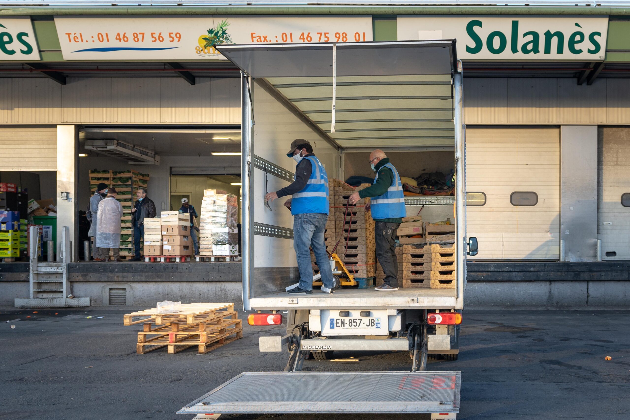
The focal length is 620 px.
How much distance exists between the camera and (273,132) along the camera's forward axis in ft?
21.9

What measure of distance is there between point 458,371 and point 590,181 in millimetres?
8139

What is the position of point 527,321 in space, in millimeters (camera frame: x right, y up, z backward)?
(3657, -1919, -10703)

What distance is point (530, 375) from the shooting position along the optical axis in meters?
6.61

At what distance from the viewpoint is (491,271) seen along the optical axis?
485 inches

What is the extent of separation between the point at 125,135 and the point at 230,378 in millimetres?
9936

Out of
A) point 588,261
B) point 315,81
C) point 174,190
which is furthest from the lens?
point 174,190

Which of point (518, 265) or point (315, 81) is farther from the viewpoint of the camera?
point (518, 265)

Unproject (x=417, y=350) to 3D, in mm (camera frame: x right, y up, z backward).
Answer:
(975, -1332, -5891)

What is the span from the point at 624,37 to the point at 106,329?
33.8 ft

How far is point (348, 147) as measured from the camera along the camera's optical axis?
1030cm

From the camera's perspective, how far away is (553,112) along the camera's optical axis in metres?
12.9

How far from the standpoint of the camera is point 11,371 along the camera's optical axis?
7.24 meters

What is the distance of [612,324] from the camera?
10180 millimetres

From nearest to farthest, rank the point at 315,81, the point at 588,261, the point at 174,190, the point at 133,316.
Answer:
1. the point at 315,81
2. the point at 133,316
3. the point at 588,261
4. the point at 174,190

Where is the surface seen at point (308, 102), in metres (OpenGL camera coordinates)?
(-0.08, 1.32, -7.67)

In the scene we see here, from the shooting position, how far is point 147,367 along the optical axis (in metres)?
7.34

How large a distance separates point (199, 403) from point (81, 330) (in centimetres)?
628

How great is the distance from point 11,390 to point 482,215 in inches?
381

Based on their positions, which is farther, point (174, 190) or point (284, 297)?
point (174, 190)

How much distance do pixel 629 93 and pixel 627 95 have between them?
5cm

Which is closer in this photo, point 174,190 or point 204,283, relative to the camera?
point 204,283

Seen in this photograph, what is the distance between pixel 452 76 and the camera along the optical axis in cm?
574
